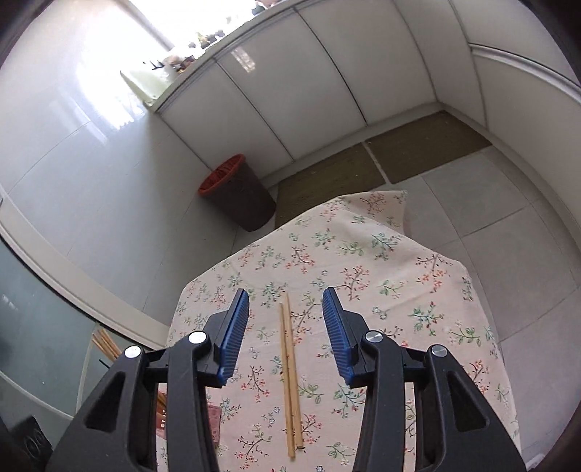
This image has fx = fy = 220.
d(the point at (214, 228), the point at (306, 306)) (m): 0.79
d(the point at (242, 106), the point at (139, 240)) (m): 0.71
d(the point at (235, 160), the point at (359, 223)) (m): 0.82
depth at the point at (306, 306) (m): 0.33
